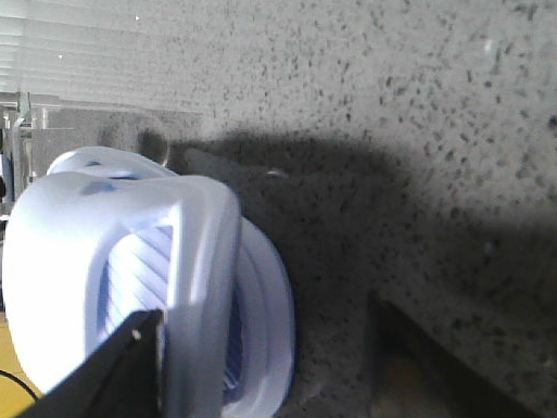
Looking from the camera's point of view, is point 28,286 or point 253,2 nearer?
point 28,286

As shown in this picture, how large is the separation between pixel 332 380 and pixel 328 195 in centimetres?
5.8

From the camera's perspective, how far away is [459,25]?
0.411 feet

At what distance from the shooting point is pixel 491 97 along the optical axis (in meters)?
0.119

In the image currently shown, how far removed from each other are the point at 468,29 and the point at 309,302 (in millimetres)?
98

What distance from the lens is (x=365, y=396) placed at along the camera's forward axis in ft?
0.517

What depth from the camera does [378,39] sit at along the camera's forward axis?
14.9cm

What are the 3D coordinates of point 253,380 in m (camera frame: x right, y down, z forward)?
(-0.008, 0.057, 0.179)

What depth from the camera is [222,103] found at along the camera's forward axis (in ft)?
0.785

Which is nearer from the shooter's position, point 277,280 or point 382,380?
point 382,380

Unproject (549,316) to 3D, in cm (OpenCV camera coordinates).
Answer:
(5.3, 2.1, 10.9)

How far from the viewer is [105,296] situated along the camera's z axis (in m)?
0.162

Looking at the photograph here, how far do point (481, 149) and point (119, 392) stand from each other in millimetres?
89

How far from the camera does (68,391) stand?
3.18 inches

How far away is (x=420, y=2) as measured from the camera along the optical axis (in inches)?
5.33

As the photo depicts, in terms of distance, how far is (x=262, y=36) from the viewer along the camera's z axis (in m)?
0.206

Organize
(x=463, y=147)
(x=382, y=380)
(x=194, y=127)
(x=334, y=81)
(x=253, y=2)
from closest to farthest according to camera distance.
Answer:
(x=382, y=380)
(x=463, y=147)
(x=334, y=81)
(x=253, y=2)
(x=194, y=127)

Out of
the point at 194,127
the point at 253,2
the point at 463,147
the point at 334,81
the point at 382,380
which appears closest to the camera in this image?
the point at 382,380

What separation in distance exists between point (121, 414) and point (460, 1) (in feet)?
0.366

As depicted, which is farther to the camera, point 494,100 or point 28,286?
point 28,286

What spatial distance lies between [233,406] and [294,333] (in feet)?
0.106

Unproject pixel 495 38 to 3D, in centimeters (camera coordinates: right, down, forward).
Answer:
(4.6, -3.7, 11.7)

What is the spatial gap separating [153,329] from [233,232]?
0.038m
